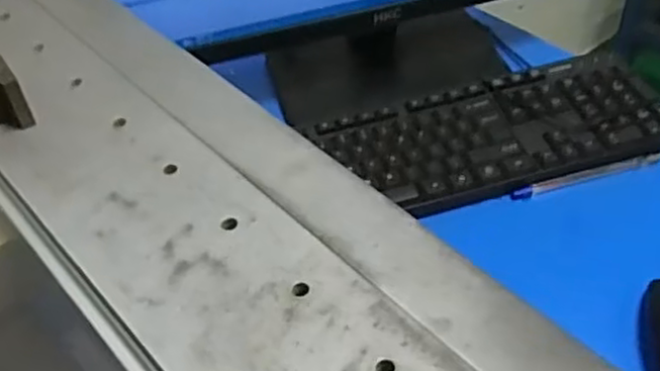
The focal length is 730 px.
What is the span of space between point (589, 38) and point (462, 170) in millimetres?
1090

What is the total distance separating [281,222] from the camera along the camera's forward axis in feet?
1.084

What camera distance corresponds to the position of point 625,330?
518mm

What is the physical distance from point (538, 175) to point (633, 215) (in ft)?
0.257

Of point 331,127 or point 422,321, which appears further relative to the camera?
point 331,127

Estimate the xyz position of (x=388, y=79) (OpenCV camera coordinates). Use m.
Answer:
(0.061, -0.111, 0.755)

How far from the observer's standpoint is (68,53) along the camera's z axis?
1.417 feet

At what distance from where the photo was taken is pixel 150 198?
1.138 ft

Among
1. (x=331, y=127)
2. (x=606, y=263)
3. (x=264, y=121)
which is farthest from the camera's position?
(x=331, y=127)

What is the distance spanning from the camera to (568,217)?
58.8 centimetres

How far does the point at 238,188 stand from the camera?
1.136 feet

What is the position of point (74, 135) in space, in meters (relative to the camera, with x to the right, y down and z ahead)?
(-0.135, -0.026, 0.381)

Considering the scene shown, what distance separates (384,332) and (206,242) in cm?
9.1

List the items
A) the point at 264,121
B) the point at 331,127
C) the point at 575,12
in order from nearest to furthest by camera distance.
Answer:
1. the point at 264,121
2. the point at 331,127
3. the point at 575,12

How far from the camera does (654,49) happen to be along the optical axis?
56.71 inches

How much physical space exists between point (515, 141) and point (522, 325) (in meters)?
0.349

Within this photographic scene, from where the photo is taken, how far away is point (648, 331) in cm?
49.6

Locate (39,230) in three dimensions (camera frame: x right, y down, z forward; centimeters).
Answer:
(-13.4, 2.1, 33.4)

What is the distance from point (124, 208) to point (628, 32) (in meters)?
1.345

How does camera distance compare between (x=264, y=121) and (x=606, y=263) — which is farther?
(x=606, y=263)

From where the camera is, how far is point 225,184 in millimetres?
348

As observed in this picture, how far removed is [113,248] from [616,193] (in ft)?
1.389

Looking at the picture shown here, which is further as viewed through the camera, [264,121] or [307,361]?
[264,121]
